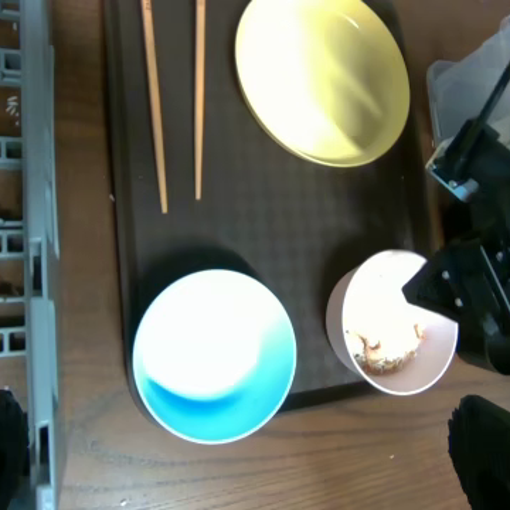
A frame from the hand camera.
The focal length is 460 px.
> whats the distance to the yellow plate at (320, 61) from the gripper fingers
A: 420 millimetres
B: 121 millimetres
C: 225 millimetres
A: 420 millimetres
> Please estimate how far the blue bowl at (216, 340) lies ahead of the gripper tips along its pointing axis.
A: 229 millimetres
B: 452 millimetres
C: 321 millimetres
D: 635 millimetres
A: 229 millimetres
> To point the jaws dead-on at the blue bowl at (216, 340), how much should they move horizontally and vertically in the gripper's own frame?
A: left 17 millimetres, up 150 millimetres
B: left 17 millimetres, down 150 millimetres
B: left 17 millimetres, down 150 millimetres
